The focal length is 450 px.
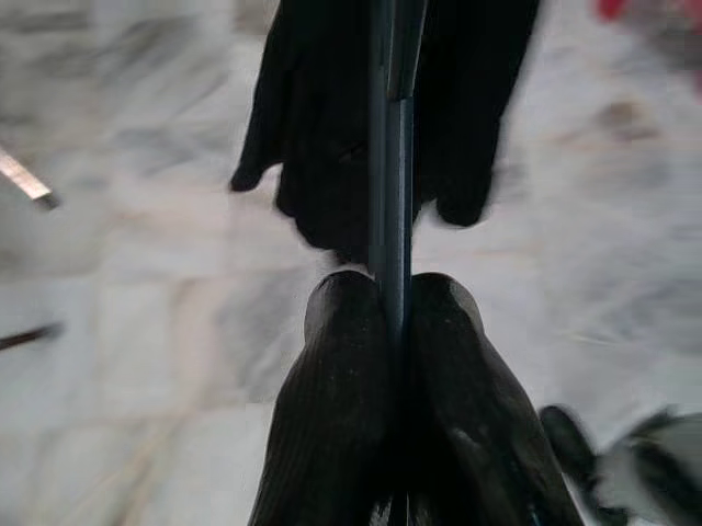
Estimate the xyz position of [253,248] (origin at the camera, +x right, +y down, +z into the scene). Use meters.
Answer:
(-0.195, -0.030, 0.847)

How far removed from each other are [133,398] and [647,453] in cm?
77.3

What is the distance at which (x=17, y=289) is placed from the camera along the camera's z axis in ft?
2.797

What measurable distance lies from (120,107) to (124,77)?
0.080 m

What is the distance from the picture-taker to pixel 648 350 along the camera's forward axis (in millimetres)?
800

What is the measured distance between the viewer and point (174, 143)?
0.915 meters

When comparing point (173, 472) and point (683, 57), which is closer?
point (173, 472)

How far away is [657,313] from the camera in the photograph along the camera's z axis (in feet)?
2.673

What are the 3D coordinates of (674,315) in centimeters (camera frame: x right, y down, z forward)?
(58.9, 9.4, 81.5)

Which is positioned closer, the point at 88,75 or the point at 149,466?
the point at 149,466

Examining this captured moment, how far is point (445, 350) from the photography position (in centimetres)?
6.6

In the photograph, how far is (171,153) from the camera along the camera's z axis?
908mm

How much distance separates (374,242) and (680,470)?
38.7cm

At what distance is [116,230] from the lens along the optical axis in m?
0.870

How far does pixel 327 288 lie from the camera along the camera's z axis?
0.086 m

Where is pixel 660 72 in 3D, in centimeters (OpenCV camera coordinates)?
(63.1, -39.7, 91.0)

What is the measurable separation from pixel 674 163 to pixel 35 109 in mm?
1340

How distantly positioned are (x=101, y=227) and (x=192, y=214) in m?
0.186

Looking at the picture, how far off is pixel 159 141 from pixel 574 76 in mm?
876

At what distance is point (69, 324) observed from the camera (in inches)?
32.68

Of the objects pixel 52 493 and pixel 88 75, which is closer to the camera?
pixel 52 493
